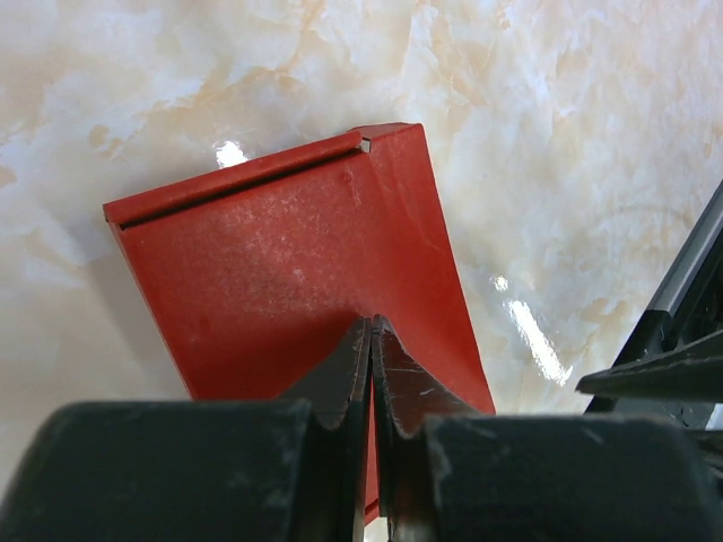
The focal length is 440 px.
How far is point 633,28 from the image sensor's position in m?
0.28

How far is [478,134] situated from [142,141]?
147 mm

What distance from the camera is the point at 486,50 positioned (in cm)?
21.1

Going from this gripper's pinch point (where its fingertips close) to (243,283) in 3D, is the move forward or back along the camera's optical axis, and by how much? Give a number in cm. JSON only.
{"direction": "back", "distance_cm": 2.2}

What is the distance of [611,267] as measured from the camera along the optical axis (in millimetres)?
279

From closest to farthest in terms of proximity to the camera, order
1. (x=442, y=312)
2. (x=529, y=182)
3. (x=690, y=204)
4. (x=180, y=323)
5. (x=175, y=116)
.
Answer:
(x=180, y=323), (x=175, y=116), (x=442, y=312), (x=529, y=182), (x=690, y=204)

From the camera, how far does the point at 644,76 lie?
0.29m

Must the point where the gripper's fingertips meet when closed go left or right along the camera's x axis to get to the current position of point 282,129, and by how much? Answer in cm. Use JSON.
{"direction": "left", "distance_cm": 3.1}

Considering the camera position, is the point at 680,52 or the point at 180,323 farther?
the point at 680,52

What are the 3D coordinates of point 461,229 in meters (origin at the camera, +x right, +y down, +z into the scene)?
(0.044, -0.020, 0.208)

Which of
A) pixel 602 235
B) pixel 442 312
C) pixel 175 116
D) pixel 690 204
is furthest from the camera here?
pixel 690 204

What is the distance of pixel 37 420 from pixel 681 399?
0.765 ft

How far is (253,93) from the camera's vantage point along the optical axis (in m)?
0.15

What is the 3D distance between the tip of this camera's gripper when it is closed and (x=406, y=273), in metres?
0.02

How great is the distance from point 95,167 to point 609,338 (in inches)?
11.45

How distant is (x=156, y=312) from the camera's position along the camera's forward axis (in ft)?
0.38

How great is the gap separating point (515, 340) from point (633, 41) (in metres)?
0.21

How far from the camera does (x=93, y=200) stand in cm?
12.9

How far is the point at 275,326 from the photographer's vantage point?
134 millimetres

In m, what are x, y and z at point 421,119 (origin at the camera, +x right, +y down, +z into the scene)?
(0.024, -0.067, 0.193)

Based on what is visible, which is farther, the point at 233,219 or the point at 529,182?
the point at 529,182

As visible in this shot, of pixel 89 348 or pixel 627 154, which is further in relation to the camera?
pixel 627 154

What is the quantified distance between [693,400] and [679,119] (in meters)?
0.23

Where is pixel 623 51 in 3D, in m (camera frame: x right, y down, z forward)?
(0.161, -0.139, 0.275)

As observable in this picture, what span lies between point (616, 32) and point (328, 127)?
0.715 ft

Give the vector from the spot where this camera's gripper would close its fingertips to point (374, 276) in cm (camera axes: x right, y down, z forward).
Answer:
(0.1, -1.8, 0.0)

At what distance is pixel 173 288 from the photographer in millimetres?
118
